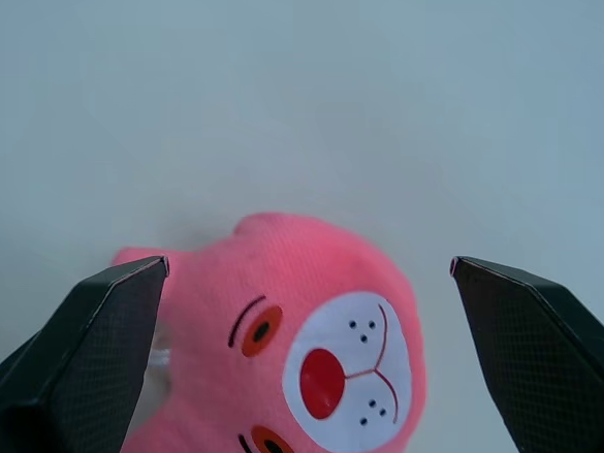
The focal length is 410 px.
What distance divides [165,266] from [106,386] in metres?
0.039

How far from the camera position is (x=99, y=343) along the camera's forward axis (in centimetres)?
6.5

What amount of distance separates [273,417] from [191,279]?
5.0 centimetres

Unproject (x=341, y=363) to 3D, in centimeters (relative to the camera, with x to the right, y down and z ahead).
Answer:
(1.2, 4.3, 12.8)

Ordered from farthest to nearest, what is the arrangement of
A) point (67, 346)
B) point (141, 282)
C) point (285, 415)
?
point (285, 415) > point (141, 282) > point (67, 346)

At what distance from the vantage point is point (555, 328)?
2.63 inches

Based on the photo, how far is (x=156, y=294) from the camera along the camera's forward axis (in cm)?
9.7

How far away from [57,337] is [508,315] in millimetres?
80

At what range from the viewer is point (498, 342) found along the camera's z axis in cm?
8.4

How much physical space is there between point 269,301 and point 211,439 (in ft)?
0.155

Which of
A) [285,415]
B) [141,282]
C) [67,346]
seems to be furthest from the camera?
[285,415]

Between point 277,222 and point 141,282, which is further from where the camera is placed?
point 277,222

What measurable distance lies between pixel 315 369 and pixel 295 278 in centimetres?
2.9

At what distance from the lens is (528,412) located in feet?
0.239

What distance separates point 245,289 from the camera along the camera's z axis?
0.420 ft

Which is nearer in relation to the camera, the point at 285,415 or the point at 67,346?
the point at 67,346

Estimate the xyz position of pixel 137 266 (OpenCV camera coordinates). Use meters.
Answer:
(-0.037, 0.009, 0.090)

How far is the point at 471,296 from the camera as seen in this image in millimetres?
97

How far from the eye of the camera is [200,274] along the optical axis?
0.134m

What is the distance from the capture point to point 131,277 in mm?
81

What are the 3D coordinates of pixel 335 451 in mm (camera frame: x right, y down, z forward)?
(10, 68, 123)

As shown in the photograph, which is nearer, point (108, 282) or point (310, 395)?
point (108, 282)

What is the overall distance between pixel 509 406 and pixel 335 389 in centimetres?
5.7
